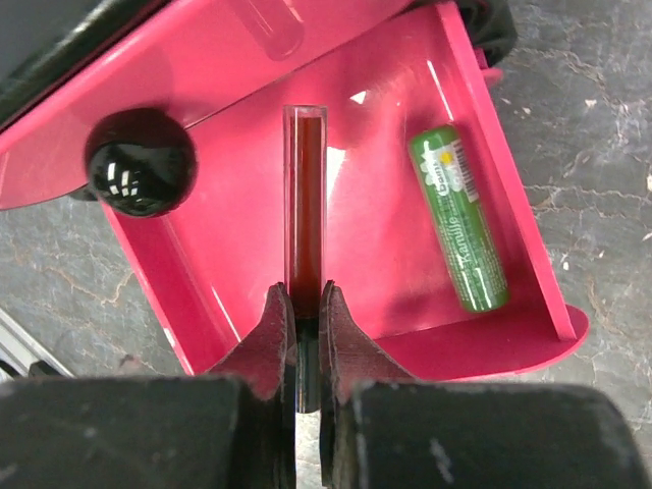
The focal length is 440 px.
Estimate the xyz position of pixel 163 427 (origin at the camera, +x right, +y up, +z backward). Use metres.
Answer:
(-0.012, -0.013, -0.032)

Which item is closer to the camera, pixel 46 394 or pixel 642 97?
pixel 46 394

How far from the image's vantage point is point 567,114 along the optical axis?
207 mm

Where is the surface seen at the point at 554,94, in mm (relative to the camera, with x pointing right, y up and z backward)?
(107, 70, -208)

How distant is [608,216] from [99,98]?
0.701ft

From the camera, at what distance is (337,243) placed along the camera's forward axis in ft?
0.639

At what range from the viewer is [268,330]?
102 millimetres

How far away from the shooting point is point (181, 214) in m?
0.224

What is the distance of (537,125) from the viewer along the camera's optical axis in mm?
213

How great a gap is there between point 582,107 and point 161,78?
18.8 centimetres

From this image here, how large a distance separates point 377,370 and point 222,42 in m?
0.076

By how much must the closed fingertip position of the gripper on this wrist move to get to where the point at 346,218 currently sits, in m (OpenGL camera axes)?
(0.014, 0.028, -0.041)

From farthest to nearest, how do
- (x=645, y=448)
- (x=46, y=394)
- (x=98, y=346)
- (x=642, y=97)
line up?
(x=98, y=346)
(x=645, y=448)
(x=642, y=97)
(x=46, y=394)

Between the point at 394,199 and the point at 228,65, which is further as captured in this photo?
the point at 394,199

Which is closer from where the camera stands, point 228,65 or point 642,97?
point 228,65

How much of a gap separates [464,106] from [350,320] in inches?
3.50

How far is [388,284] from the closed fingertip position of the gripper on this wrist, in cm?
5.1

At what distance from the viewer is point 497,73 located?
18.2cm

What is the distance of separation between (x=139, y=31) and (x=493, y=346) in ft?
0.481

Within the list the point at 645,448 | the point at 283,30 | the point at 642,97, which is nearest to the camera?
the point at 283,30

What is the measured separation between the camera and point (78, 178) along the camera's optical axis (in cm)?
16.0

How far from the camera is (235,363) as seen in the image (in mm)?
83

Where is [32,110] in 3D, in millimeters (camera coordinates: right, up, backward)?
(-71, 32, -103)

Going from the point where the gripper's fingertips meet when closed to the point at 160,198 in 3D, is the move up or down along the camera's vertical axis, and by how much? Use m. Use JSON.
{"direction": "up", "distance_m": 0.030}

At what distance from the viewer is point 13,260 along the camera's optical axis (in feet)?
1.418

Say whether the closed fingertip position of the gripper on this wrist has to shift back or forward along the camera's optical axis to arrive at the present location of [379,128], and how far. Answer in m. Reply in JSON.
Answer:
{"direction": "forward", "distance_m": 0.024}

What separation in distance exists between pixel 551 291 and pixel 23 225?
0.455m
